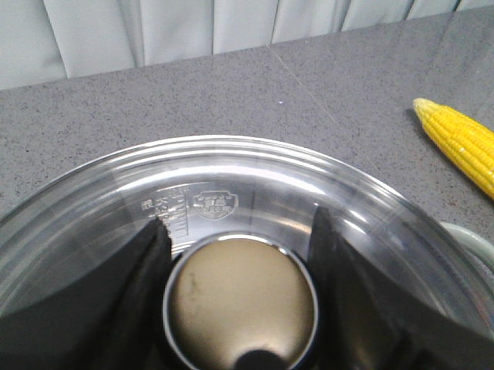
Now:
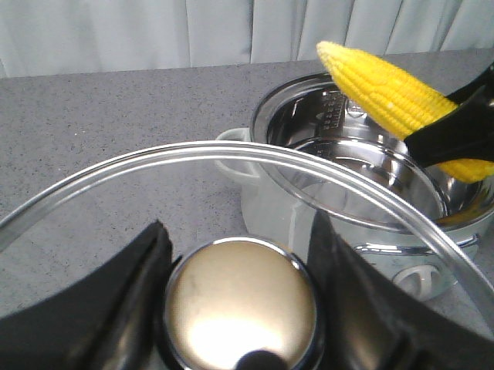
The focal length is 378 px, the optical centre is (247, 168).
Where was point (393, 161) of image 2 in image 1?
hidden
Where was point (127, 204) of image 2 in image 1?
out of view
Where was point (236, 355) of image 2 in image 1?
moved
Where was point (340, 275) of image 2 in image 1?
on the gripper
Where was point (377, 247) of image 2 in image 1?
out of view
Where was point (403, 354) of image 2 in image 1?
on the gripper
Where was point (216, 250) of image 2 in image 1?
moved
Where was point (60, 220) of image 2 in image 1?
out of view
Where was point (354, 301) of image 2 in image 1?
on the gripper
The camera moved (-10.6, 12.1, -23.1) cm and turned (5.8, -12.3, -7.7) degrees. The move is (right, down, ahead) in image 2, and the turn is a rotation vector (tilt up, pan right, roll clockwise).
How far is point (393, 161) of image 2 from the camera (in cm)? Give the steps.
Match in image 1: hidden, so can't triangulate
Depth by eye: about 46.7 cm
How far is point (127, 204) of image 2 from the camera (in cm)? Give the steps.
Match in image 1: out of view, so can't triangulate
Depth by eye: about 46.7 cm
